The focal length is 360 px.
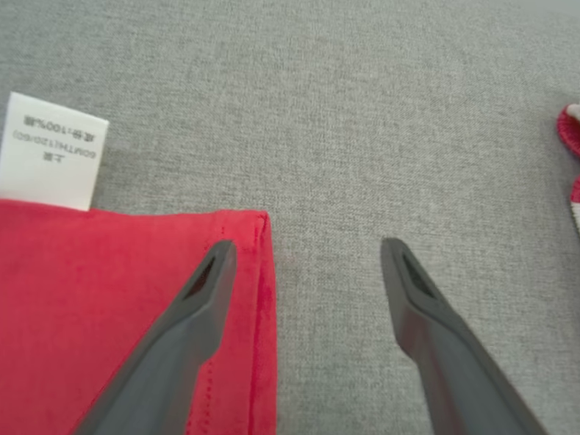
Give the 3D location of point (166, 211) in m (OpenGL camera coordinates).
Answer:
(-0.044, 0.002, -0.130)

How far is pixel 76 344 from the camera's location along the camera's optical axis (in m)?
0.109

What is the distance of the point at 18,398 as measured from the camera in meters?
0.100

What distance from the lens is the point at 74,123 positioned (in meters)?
0.107

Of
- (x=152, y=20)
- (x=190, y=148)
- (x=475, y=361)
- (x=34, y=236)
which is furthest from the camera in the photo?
(x=152, y=20)

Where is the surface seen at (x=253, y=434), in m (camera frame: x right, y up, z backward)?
(-0.011, -0.065, -0.107)

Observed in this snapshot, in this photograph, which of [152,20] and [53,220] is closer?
[53,220]

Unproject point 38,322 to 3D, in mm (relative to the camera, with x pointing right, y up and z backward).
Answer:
(-76, -32, -109)

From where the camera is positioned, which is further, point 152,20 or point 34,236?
point 152,20

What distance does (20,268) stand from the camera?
0.370 ft

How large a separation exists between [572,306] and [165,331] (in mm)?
157

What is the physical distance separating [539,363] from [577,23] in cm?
24.0

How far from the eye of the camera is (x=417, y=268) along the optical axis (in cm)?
9.2

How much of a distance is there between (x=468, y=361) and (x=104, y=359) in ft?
0.328

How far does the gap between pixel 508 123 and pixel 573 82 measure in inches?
2.59

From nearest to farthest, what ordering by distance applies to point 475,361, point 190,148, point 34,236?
point 475,361 → point 34,236 → point 190,148

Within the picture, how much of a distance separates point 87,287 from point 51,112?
5.4 centimetres

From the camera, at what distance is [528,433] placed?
0.055 metres

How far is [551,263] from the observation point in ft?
0.490

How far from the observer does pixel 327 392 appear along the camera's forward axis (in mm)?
117

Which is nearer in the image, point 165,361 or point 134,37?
point 165,361

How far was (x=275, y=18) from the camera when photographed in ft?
0.593

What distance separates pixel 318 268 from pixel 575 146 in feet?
0.470
